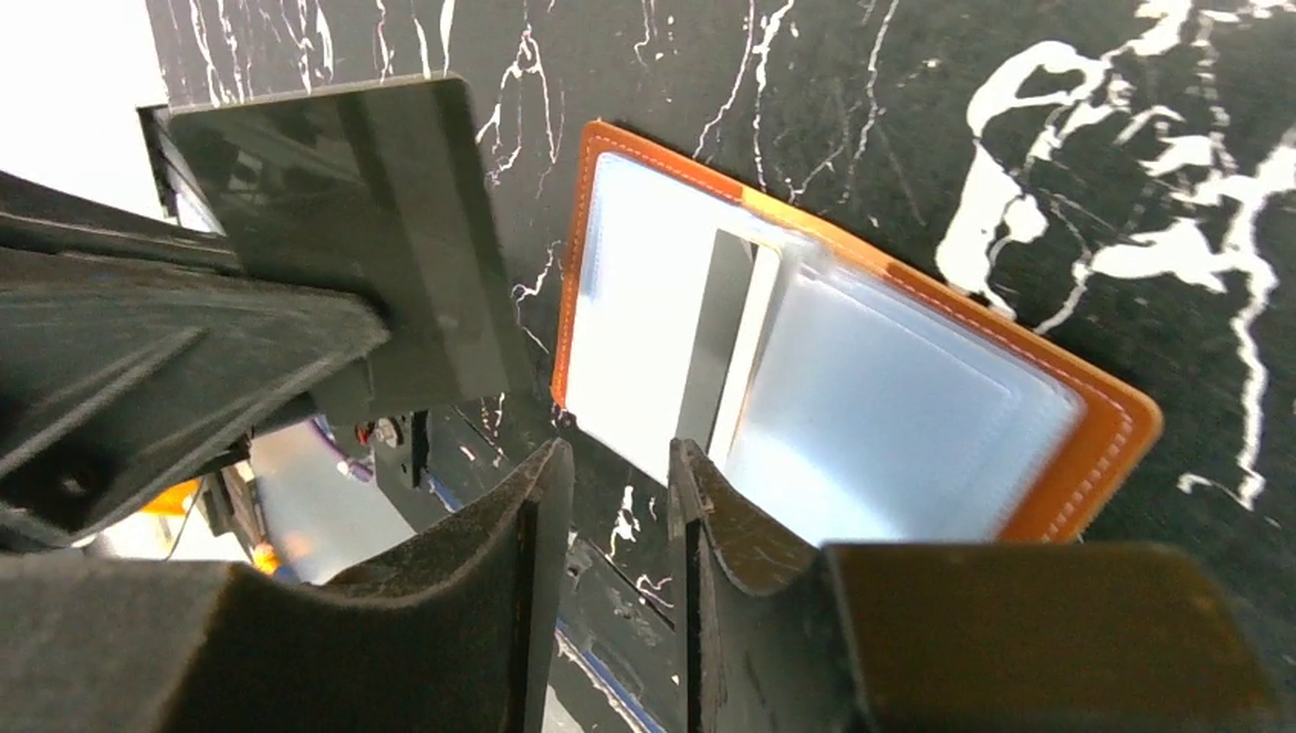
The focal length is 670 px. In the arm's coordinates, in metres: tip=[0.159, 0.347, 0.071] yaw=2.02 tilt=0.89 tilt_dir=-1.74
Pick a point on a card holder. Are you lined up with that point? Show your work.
Card holder: pixel (758, 342)
Going straight down, the gripper lands at: (743, 388)
Gap right in the picture: about 0.004 m
Gap up in the picture: about 0.015 m
Picture right, in the arm's axes = (cos(yaw), sin(yaw)) = (cos(2.02), sin(2.02)) = (-0.434, 0.901)
Picture up, in the arm's axes = (-sin(yaw), cos(yaw)) = (-0.901, -0.434)
Move = gap right * picture right + gap up * picture up = 0.004 * (-0.434, 0.901) + 0.015 * (-0.901, -0.434) = (-0.015, -0.003) m
Target = tip + move = (0.159, 0.347) + (-0.015, -0.003) = (0.144, 0.344) m
Length of the move = sqrt((-0.015)^2 + (-0.003)^2) = 0.015 m
Lined up (within 0.02 m)? 0.015 < 0.02, so yes
